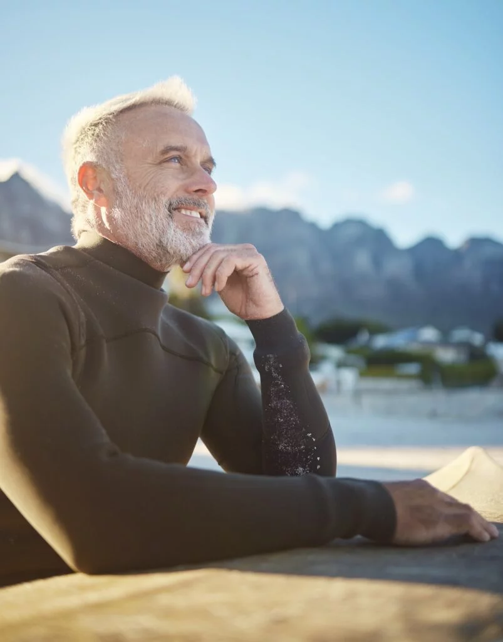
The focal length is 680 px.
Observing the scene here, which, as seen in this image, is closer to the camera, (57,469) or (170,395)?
(57,469)

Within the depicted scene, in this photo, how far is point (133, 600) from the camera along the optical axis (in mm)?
1293

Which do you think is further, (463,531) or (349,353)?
(349,353)

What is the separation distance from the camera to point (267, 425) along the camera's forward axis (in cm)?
225

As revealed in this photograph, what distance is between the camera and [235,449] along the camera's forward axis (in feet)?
8.03

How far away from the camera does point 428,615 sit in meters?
1.18

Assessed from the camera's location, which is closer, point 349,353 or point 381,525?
point 381,525

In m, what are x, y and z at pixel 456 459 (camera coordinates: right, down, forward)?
(0.89, 0.60, 2.93)

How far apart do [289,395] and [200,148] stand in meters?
0.94

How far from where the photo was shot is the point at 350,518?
1.59 metres

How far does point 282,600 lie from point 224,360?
1284mm

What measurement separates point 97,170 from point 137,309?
2.01 ft

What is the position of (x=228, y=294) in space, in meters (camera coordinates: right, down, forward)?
(-0.08, -0.09, 2.38)

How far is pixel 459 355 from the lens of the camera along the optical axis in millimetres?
52406

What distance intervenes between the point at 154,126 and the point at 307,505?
1475 millimetres

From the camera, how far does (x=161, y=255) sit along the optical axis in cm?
229

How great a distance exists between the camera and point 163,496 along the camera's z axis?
146 centimetres

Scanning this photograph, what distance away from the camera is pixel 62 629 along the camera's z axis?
119cm

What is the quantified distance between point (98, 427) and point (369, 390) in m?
24.6

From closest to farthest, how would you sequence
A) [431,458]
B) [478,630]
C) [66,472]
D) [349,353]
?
[478,630] → [66,472] → [431,458] → [349,353]

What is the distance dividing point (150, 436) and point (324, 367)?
31.5 meters

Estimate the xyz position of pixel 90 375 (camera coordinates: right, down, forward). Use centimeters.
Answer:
(-45, 15, 188)

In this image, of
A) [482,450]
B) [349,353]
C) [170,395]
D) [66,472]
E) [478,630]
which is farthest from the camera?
[349,353]
